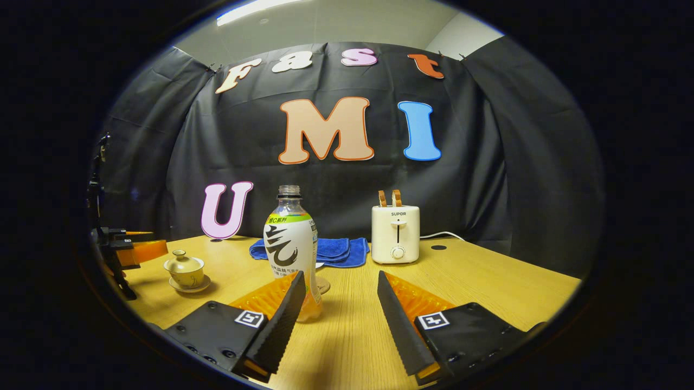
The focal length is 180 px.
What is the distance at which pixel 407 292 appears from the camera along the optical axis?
104 millimetres

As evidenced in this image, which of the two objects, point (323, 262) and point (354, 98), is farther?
point (354, 98)

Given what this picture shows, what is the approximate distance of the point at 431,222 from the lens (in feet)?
2.001

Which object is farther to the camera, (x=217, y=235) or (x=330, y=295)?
(x=217, y=235)

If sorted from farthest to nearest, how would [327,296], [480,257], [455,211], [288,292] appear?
[455,211], [480,257], [327,296], [288,292]

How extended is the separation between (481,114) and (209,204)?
140.2cm

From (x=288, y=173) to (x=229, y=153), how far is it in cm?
37.4

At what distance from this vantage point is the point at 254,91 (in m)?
0.683

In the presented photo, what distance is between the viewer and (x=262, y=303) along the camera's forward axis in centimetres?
8.3

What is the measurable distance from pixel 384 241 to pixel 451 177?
0.420 metres

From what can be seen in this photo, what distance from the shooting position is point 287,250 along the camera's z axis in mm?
158

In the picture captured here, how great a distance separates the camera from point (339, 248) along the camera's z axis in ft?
1.733

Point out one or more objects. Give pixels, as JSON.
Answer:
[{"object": "clear plastic water bottle", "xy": [291, 246]}, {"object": "light wooden desk", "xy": [487, 281]}]

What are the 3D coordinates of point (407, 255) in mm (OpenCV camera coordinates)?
(145, 153, 384)

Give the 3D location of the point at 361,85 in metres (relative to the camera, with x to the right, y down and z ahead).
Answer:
(0.063, -0.591, 0.636)

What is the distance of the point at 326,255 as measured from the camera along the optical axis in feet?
1.482

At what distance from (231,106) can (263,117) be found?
304 millimetres

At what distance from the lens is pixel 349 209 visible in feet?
2.146
